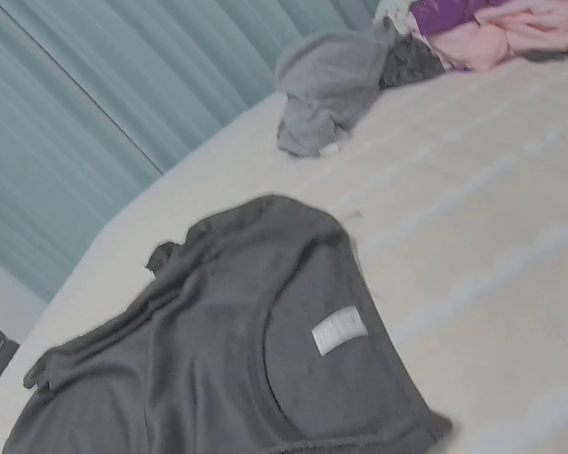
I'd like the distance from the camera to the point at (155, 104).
5.0 ft
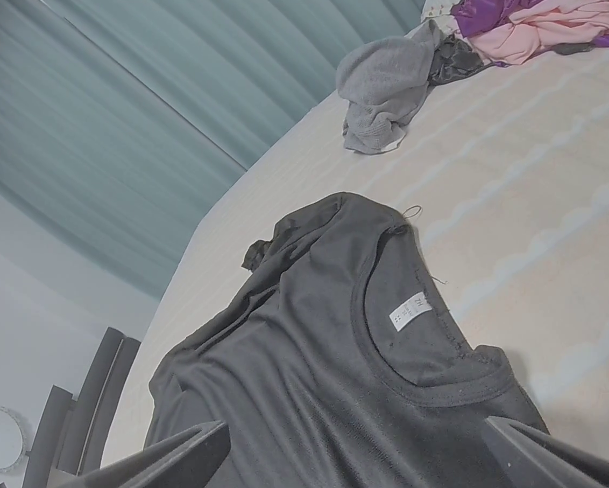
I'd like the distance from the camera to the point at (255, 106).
5.0 ft
